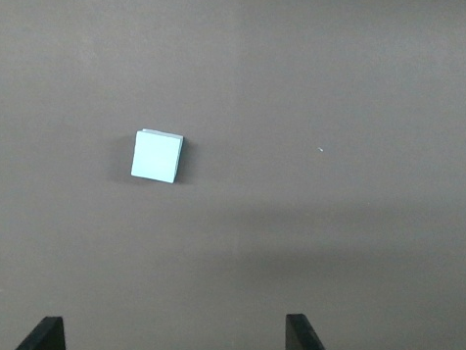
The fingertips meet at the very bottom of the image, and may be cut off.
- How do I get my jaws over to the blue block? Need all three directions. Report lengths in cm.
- Left by 4.8 centimeters, up by 9.5 centimeters and forward by 34.3 centimeters
